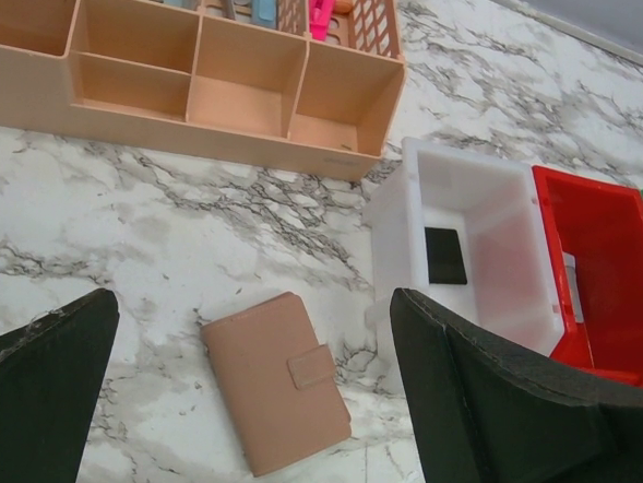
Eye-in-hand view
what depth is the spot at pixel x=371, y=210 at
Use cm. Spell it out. forty-one centimetres
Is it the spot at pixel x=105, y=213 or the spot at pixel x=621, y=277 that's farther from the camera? the spot at pixel x=621, y=277
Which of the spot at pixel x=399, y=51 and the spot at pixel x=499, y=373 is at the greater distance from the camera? the spot at pixel x=399, y=51
